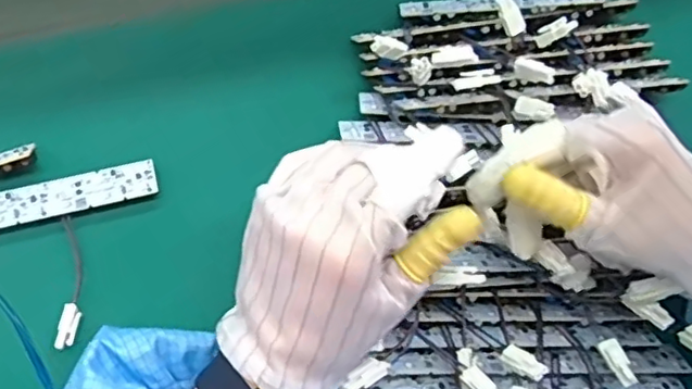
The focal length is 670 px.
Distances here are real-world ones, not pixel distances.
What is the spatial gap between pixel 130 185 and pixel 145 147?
0.128 meters

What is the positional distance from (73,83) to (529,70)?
13.23 inches

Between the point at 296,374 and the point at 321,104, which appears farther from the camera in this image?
the point at 321,104

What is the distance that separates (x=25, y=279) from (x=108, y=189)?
0.080 m

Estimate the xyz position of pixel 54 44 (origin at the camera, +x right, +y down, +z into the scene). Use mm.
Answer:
(-224, -115, 493)

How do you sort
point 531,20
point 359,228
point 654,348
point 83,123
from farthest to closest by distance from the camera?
point 83,123, point 531,20, point 654,348, point 359,228

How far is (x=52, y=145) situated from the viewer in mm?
508

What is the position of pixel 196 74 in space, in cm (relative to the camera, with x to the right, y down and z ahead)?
(-11.8, -9.3, 50.9)

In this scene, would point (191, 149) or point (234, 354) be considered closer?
point (234, 354)

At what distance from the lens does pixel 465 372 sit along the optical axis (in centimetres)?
35.9

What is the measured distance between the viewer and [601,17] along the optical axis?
1.557 ft

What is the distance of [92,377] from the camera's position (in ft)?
1.002

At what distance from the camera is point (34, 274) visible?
16.03 inches

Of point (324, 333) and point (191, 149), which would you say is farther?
point (191, 149)

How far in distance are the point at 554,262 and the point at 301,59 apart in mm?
241

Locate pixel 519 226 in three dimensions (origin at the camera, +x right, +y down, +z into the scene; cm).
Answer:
(8.6, 1.6, 34.6)

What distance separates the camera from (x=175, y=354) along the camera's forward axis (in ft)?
1.094

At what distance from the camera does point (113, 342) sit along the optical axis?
1.051 ft

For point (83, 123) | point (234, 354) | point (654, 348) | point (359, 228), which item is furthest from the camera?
point (83, 123)

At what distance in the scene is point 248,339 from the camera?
31.8 cm

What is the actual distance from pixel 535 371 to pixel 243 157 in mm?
284

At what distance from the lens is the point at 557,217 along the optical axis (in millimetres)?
320

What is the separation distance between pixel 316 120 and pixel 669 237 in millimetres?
263
